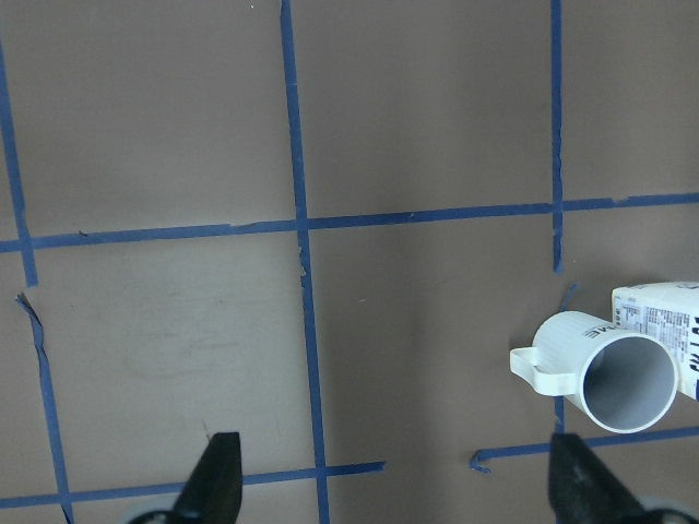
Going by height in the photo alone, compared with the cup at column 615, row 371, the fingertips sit lower.
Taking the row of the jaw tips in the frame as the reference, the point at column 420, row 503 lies below it.
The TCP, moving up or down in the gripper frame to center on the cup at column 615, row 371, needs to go 76 millimetres down.
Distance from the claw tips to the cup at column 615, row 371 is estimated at 385 millimetres.
